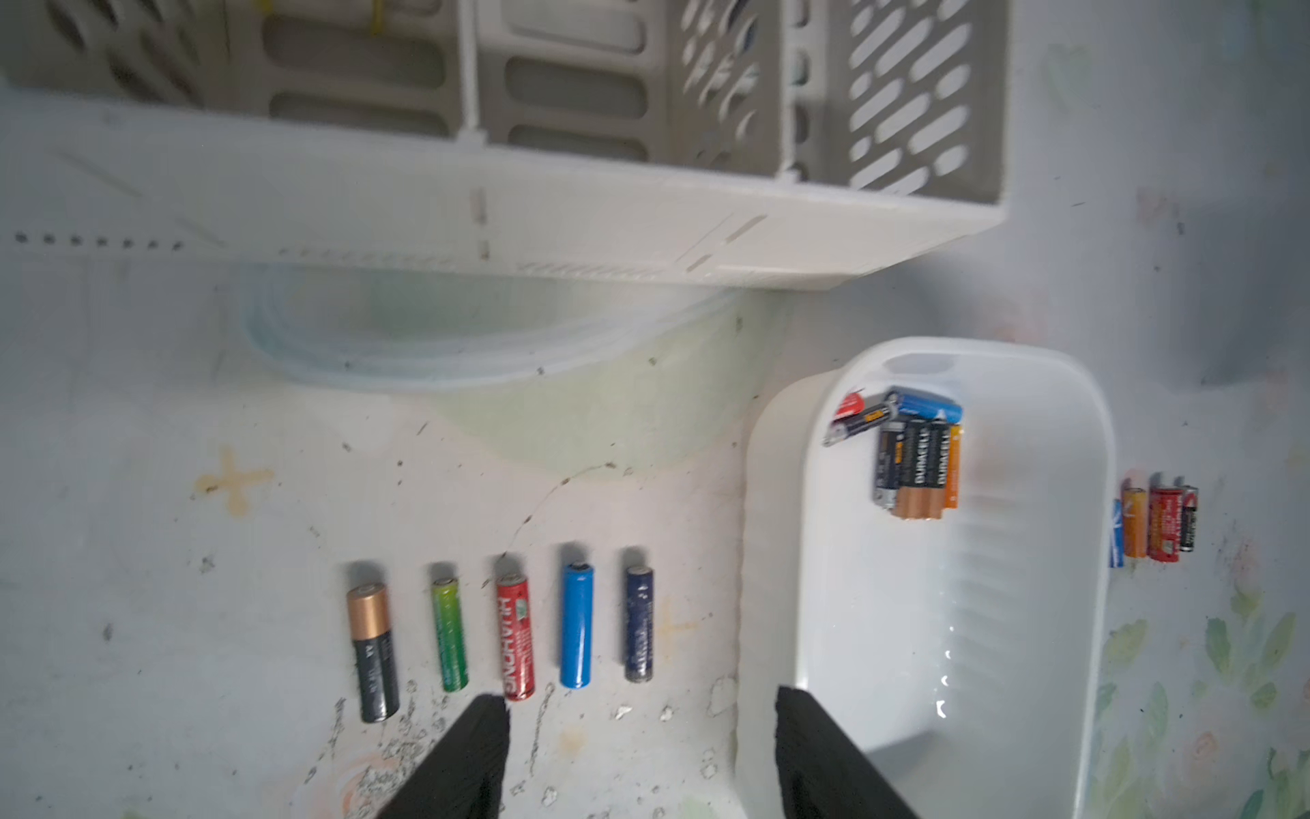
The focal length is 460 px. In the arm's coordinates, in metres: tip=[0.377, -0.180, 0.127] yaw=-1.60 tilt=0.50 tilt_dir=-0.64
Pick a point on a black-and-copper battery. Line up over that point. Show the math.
Black-and-copper battery: at (366, 601)
Going straight down, the gripper lands at: (564, 536)
Gap right in the image ≈ -0.076 m
Gap up in the image ≈ -0.014 m
Image right, in the arm's axes = (cos(yaw), sin(yaw)) = (cos(-1.60), sin(-1.60)) = (-0.029, -1.000)
Image up, in the arm's axes = (-sin(yaw), cos(yaw)) = (1.000, -0.029)
Move = gap right × image right + gap up × image up = -0.076 × (-0.029, -1.000) + (-0.014) × (1.000, -0.029) = (-0.012, 0.076) m
New position = tip + move = (0.377, -0.180) + (-0.012, 0.076) = (0.365, -0.104) m
Distance to move = √((-0.012)² + 0.076²) = 0.077 m
Lined up before the move (within 0.02 m)? 0.077 ≥ 0.02, so no
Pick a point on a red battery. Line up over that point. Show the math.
Red battery: at (512, 587)
Going straight down, the gripper lands at: (564, 536)
Gap right in the image ≈ -0.023 m
Gap up in the image ≈ -0.015 m
Image right, in the arm's axes = (cos(yaw), sin(yaw)) = (cos(-1.60), sin(-1.60)) = (-0.029, -1.000)
Image up, in the arm's axes = (-sin(yaw), cos(yaw)) = (1.000, -0.029)
Move = gap right × image right + gap up × image up = -0.023 × (-0.029, -1.000) + (-0.015) × (1.000, -0.029) = (-0.014, 0.023) m
New position = tip + move = (0.377, -0.180) + (-0.014, 0.023) = (0.363, -0.157) m
Distance to move = √((-0.014)² + 0.023²) = 0.027 m
Lined up before the move (within 0.02 m)? 0.027 ≥ 0.02, so no
